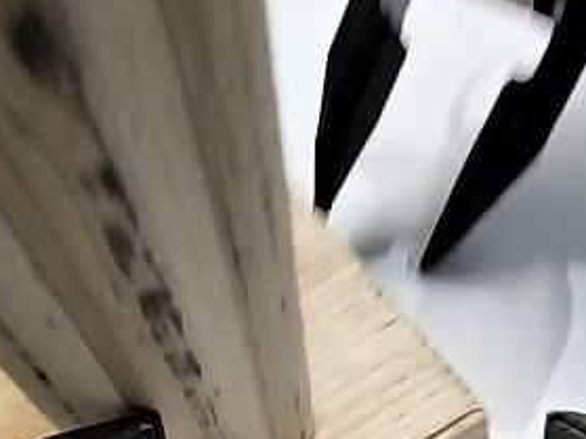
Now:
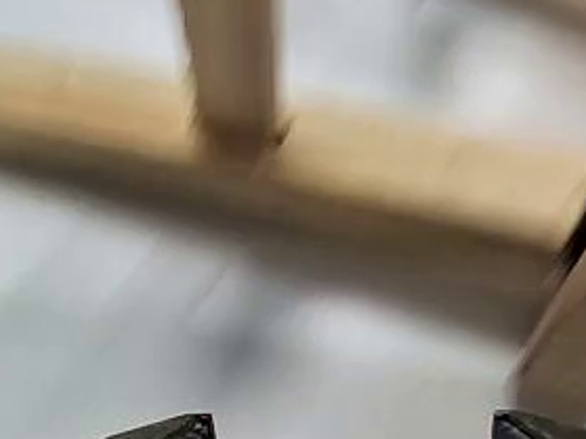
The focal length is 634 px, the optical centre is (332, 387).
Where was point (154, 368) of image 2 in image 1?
out of view
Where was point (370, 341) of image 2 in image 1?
out of view
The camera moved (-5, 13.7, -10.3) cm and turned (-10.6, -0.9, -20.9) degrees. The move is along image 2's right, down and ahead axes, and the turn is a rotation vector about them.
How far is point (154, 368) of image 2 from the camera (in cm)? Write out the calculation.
In image 1: out of view, so can't triangulate
Depth by eye ≈ 18.3 cm
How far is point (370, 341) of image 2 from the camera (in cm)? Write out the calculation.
In image 1: out of view, so can't triangulate
Depth by eye ≈ 18.8 cm
